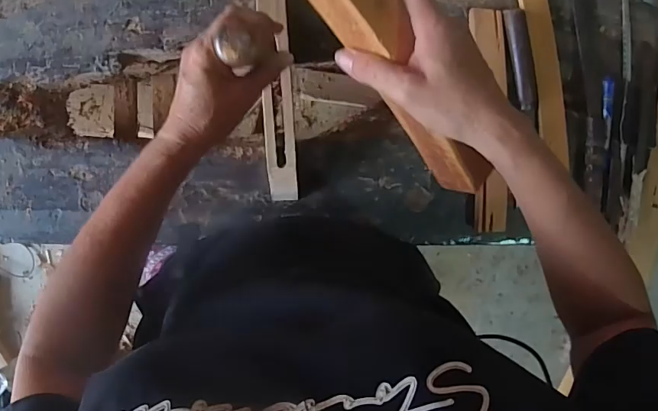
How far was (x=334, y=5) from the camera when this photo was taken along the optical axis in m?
0.30

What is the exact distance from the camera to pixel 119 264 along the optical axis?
33.3 centimetres

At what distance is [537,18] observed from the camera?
0.56 metres

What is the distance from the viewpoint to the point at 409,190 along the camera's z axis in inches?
23.73

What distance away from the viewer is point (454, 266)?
4.615 ft

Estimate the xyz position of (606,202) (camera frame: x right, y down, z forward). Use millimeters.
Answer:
(416, -8, 617)

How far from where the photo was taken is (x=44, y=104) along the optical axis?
0.56 meters

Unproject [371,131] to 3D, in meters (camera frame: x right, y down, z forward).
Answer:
(0.056, -0.094, 0.600)

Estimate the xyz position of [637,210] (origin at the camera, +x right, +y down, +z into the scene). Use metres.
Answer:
(0.484, 0.002, 0.619)

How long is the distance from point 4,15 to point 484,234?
2.376 ft

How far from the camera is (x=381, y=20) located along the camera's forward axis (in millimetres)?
298

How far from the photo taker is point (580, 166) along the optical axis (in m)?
0.61

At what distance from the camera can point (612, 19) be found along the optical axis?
58.2 cm
